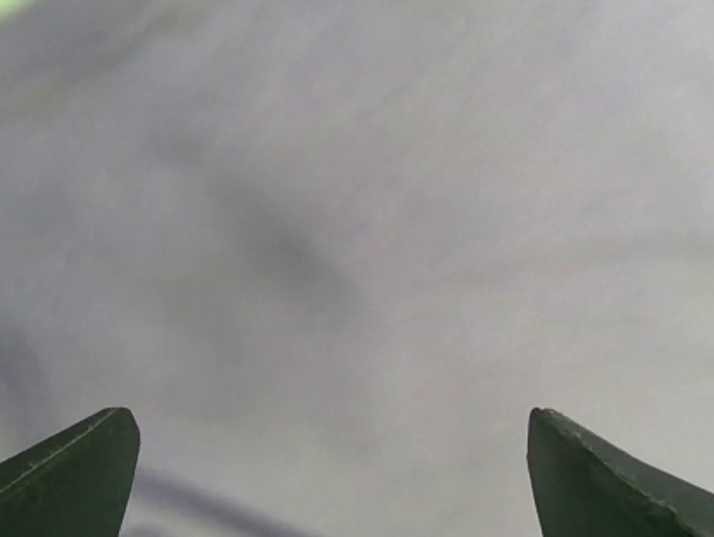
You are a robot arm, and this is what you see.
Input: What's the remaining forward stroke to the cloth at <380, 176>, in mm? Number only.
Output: 98
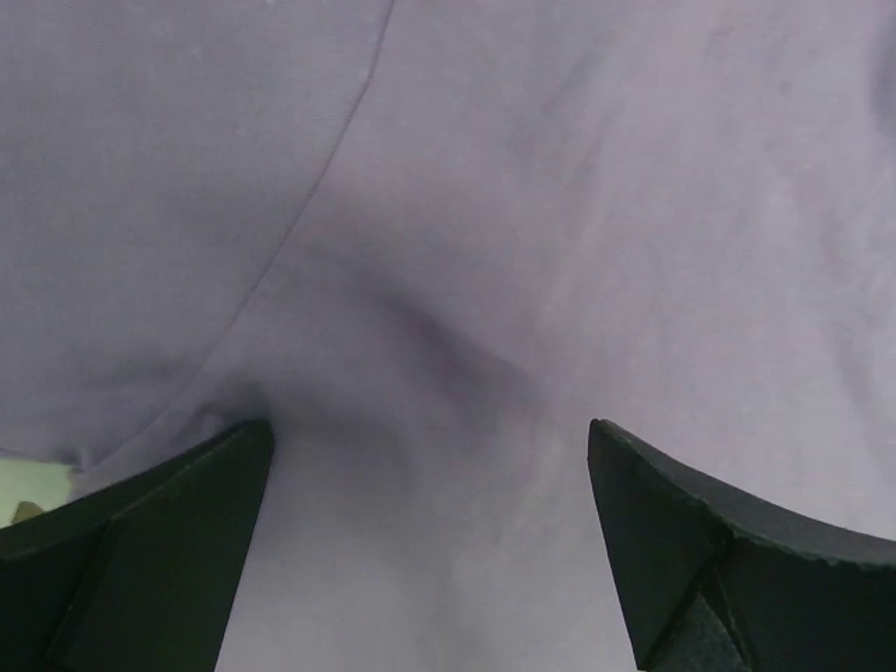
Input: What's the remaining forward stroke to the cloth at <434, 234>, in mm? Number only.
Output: 44
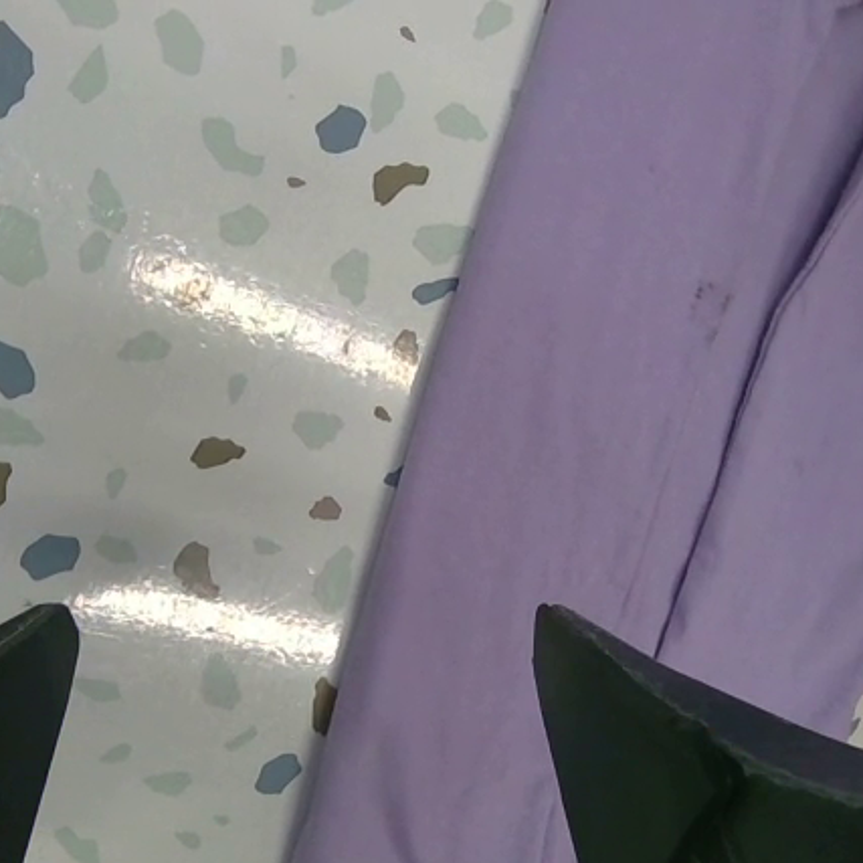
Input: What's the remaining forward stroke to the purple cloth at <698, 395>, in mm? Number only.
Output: 134
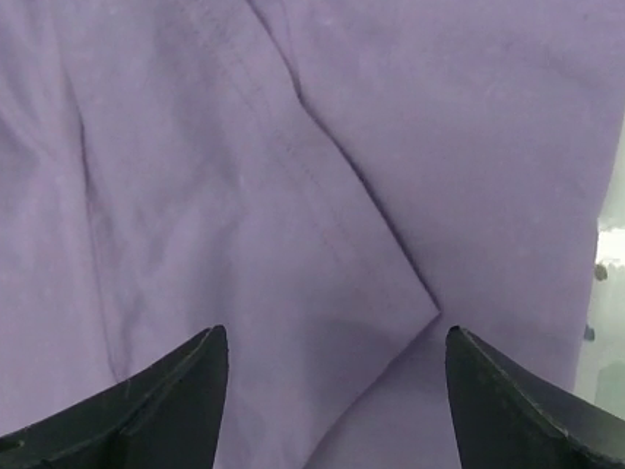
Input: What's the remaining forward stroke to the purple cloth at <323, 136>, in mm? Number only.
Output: 74
